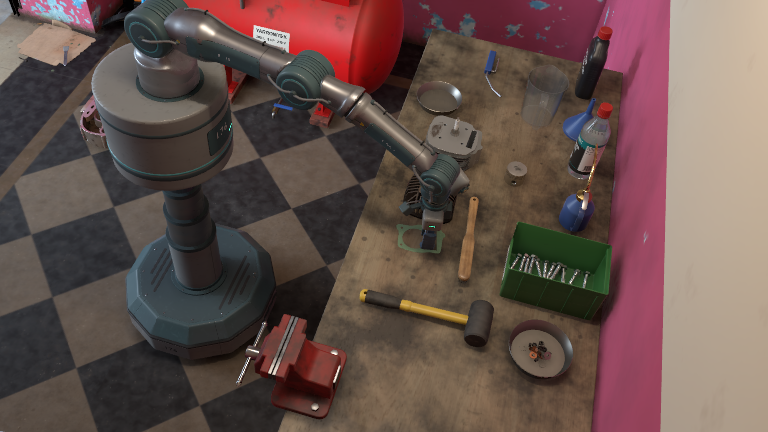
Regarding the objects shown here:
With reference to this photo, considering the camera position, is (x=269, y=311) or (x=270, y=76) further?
(x=269, y=311)

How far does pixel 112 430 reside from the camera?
238.8cm

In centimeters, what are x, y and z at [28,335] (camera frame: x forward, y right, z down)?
(258.0, -128.0, 43.0)

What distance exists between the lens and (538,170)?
80.73 inches

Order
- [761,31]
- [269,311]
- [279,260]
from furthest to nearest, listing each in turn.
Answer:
1. [279,260]
2. [269,311]
3. [761,31]

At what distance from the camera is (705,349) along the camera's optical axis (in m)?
1.051

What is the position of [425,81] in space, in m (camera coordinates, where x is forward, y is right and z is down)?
(2.256, 0.131, -0.423)

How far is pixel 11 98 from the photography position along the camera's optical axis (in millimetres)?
3325

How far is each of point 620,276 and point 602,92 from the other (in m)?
0.825

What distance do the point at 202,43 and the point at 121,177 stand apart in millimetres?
1614

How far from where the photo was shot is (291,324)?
153.1cm

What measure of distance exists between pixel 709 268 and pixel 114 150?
1.485 metres

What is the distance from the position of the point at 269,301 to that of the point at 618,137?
131.9cm

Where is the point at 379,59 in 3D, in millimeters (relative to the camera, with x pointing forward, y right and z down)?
(3035, -19, -663)

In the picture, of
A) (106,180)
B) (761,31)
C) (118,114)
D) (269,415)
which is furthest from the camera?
(106,180)

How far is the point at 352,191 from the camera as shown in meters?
3.134

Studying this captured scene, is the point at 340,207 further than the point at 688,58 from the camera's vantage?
Yes

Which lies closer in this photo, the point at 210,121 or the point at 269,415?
the point at 210,121

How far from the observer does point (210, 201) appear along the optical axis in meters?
3.035

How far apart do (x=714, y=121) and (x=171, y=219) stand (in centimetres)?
159.0

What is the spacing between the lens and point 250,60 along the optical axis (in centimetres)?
162.8

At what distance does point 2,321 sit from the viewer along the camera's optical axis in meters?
2.607

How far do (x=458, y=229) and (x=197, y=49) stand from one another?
791mm
